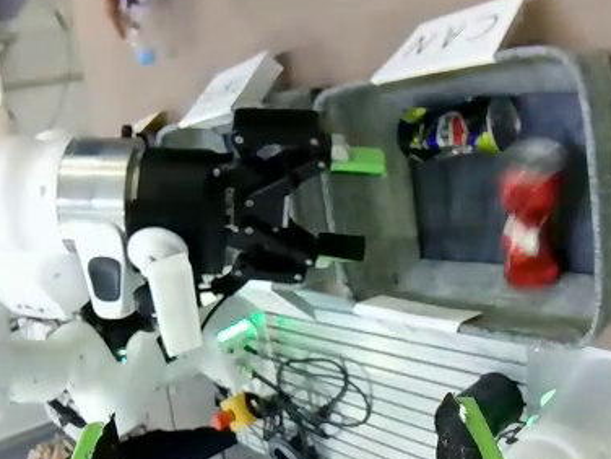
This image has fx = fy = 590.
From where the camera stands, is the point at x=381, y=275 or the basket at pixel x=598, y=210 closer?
the basket at pixel x=598, y=210
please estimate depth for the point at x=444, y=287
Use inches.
approx. 23.6in
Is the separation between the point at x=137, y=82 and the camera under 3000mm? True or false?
true
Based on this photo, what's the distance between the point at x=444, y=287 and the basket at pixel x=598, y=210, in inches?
approx. 9.5in
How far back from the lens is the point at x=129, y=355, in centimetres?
approx. 105.0cm
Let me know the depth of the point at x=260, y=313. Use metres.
approx. 1.174m
